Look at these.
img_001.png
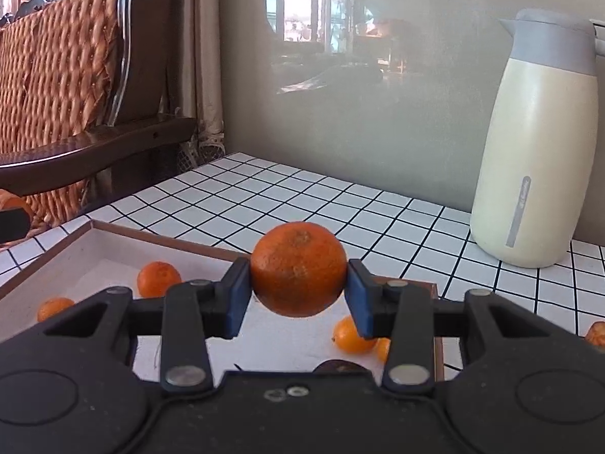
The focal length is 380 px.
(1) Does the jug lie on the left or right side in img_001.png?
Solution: right
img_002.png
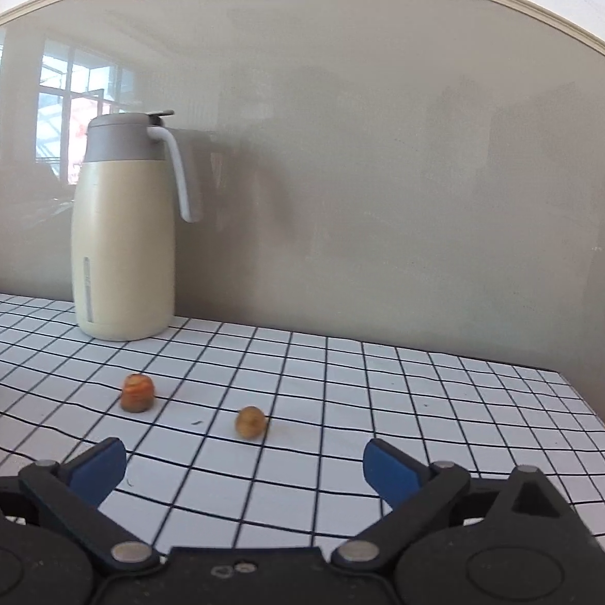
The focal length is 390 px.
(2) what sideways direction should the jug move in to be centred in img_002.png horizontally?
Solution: right
